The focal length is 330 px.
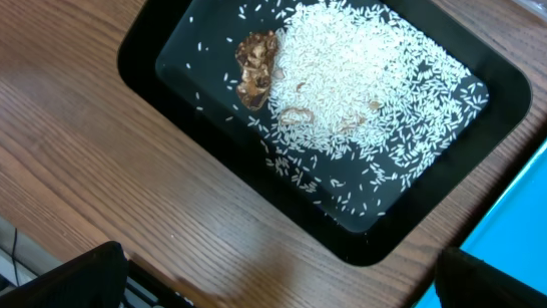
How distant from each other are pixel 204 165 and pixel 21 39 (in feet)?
0.738

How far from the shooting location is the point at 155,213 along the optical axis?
1.101ft

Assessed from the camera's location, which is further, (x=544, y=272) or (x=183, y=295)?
(x=183, y=295)

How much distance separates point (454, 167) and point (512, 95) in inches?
2.51

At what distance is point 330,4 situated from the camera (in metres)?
0.256

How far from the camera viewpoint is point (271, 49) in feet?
0.848

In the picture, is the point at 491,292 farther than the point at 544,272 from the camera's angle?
No

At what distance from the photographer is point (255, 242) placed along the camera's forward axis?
1.047ft

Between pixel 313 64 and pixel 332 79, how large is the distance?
0.066ft

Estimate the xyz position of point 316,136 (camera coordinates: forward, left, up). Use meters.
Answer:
(0.280, -0.037, 0.015)

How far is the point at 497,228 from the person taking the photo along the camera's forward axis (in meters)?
0.265

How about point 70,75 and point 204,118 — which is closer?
point 204,118

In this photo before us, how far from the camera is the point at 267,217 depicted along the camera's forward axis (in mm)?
311

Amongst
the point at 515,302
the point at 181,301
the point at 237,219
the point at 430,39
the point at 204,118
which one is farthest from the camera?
the point at 181,301

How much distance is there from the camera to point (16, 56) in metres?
0.332

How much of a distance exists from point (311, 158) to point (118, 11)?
0.222 metres

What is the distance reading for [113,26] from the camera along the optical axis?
303mm

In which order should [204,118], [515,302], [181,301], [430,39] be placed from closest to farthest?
[515,302]
[430,39]
[204,118]
[181,301]

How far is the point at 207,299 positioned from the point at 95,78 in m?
0.249

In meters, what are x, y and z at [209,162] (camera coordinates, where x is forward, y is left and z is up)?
(0.311, 0.060, -0.007)

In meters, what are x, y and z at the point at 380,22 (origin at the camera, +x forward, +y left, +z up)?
(0.251, -0.084, 0.103)

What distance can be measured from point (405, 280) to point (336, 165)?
125mm

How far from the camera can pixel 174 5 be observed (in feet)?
0.882
